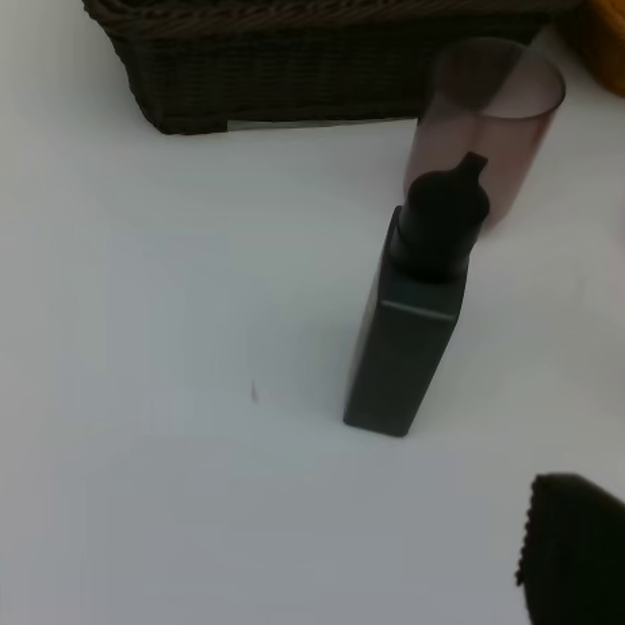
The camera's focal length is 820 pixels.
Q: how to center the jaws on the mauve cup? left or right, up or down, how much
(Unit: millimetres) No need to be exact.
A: right: 144, then up: 0
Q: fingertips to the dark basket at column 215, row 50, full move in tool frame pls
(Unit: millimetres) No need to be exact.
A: left: 13, then up: 25, then forward: 386
